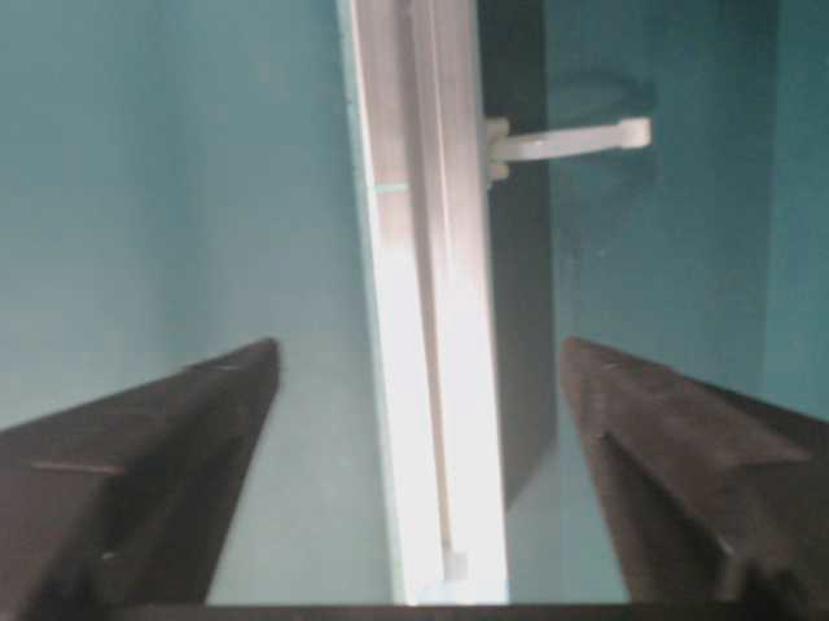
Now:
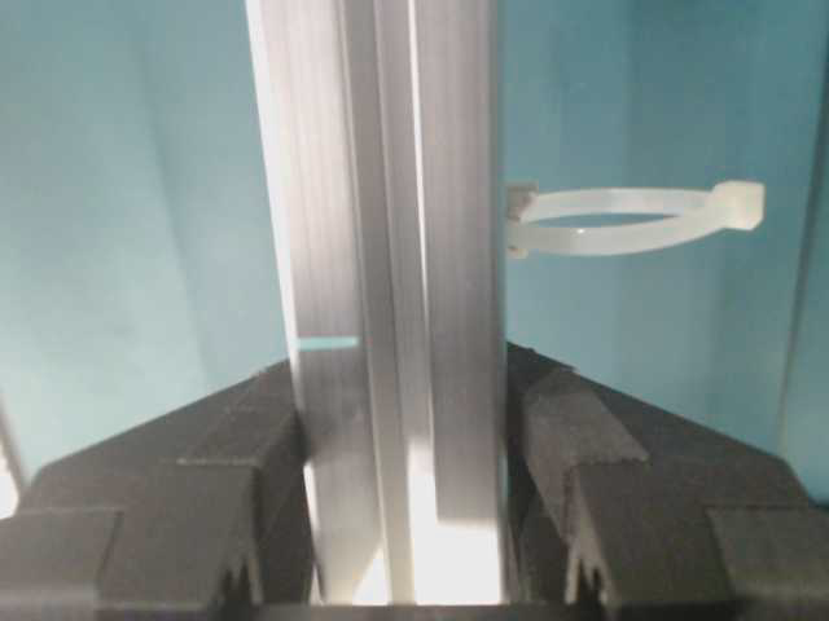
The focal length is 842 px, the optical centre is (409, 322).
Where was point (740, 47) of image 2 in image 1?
out of view
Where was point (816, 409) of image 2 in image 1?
out of view
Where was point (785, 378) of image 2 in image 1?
out of view
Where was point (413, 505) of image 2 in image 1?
out of view
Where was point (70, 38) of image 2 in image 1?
out of view
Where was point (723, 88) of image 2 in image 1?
out of view
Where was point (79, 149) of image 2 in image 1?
out of view
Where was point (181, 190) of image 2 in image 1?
out of view
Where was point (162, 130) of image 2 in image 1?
out of view
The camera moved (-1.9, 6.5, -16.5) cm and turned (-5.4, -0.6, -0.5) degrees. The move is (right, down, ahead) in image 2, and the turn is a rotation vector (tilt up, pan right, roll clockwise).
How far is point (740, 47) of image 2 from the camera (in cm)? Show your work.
Match in image 1: out of view, so can't triangulate
Depth by eye: about 40.8 cm
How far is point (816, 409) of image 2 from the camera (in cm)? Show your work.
Match in image 1: out of view, so can't triangulate
Depth by eye: about 48.6 cm
